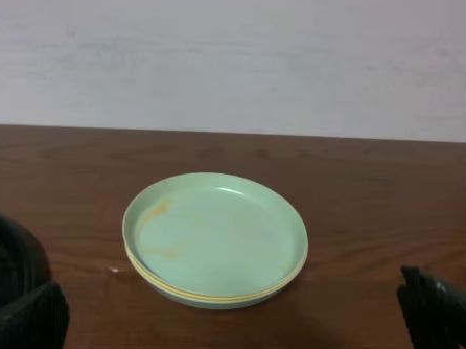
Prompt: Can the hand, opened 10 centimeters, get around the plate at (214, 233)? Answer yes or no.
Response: no

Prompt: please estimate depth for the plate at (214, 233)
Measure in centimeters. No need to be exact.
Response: 36 centimeters

